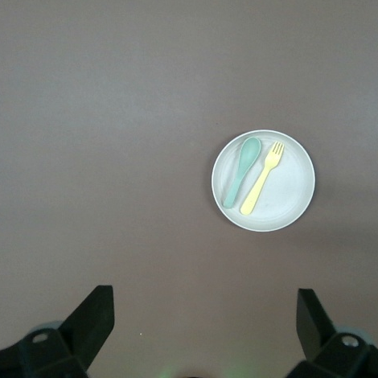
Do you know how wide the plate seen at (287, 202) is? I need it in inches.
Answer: Edge to edge, the plate seen at (287, 202) spans 8.0in.
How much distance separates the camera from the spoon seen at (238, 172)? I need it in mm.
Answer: From the viewpoint of this photo, the spoon seen at (238, 172) is 616mm away.
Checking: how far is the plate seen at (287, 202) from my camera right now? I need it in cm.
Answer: Along the camera's viewing axis, the plate seen at (287, 202) is 63.0cm out.
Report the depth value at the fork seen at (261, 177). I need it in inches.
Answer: The distance from the camera to the fork seen at (261, 177) is 24.2in.
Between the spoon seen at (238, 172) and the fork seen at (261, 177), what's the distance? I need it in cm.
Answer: Measured point to point, the spoon seen at (238, 172) and the fork seen at (261, 177) are 4.7cm apart.
